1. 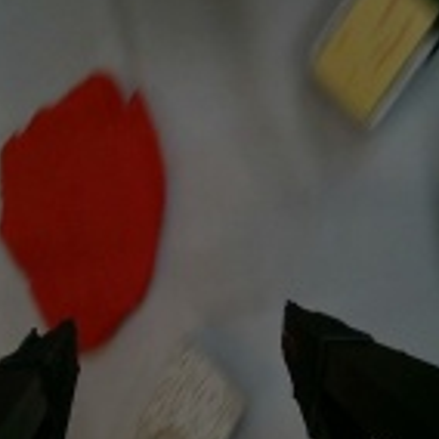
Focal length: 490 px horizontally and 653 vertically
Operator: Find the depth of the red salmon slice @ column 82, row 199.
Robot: 24.5 centimetres
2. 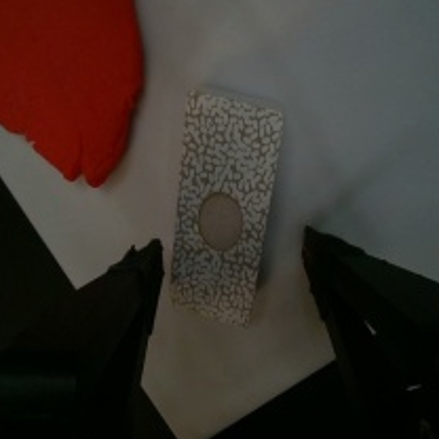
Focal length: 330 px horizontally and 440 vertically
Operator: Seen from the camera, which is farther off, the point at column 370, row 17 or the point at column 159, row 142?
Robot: The point at column 159, row 142
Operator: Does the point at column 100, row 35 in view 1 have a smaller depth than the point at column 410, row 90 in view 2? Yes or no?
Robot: No
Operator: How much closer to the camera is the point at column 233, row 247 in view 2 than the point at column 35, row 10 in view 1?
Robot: 12.3 centimetres
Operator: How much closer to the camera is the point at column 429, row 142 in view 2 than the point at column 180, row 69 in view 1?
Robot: 12.8 centimetres
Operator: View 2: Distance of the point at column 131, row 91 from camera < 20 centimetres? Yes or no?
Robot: Yes
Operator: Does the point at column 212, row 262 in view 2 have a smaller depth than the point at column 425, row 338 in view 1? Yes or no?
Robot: Yes
